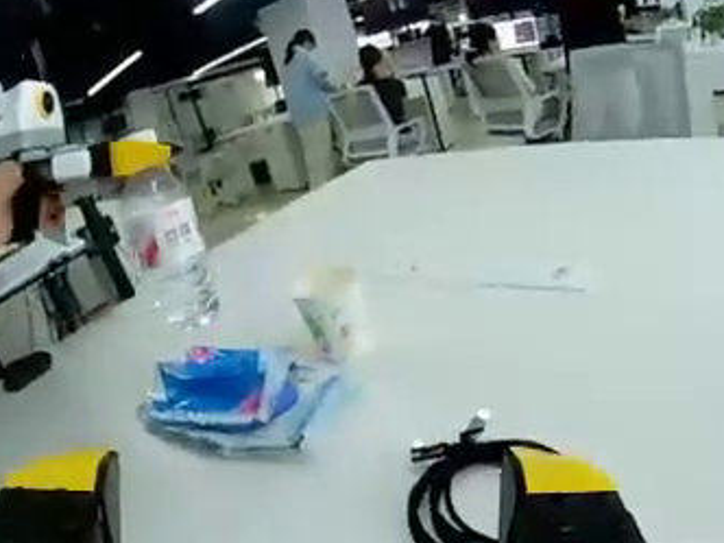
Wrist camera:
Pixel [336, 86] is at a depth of 3713 millimetres.
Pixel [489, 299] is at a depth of 490 millimetres.
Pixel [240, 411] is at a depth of 391 millimetres.
